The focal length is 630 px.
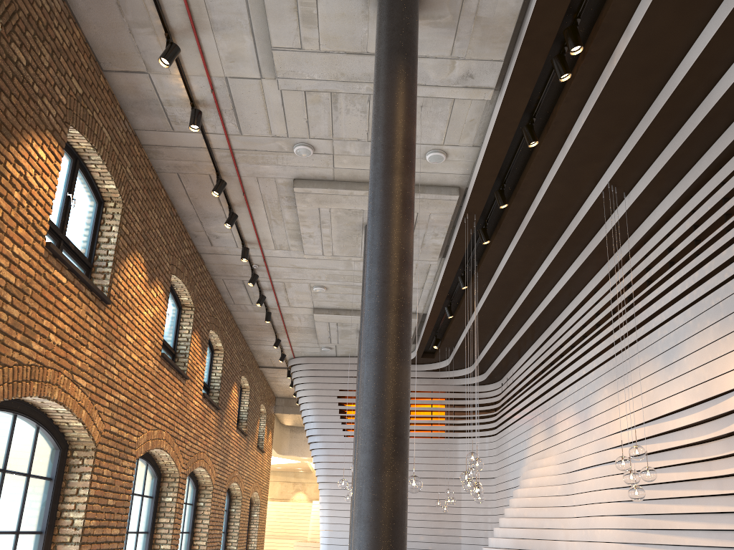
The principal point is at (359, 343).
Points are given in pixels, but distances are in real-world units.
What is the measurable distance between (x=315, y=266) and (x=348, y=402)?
6.60m

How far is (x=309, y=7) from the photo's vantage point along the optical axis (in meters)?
5.80

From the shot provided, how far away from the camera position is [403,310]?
468cm

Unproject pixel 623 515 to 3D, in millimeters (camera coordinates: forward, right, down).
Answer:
(8734, 3643, 2379)

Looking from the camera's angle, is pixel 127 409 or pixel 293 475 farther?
pixel 293 475

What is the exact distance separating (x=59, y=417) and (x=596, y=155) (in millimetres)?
6722

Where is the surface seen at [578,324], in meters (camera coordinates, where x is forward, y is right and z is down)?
(10.60, 3.67, -0.31)

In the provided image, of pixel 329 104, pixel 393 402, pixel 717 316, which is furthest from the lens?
pixel 329 104

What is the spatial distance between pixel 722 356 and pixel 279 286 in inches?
337

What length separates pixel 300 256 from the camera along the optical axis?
1142 cm

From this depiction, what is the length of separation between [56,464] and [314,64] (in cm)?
516

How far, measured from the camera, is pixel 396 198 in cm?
491

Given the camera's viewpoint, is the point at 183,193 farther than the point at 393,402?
Yes

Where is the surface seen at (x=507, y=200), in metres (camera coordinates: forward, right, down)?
(9.09, 2.12, -2.05)

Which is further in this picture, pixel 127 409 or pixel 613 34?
pixel 127 409

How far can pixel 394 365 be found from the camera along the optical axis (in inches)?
178

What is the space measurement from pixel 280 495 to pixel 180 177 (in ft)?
99.6

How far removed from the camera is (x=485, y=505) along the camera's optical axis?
52.1 feet

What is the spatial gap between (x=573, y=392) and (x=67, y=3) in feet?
28.5

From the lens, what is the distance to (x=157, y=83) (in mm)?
7101

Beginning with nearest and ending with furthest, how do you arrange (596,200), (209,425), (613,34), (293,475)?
1. (613,34)
2. (596,200)
3. (209,425)
4. (293,475)

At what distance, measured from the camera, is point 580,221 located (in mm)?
8571

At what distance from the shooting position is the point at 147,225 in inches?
340
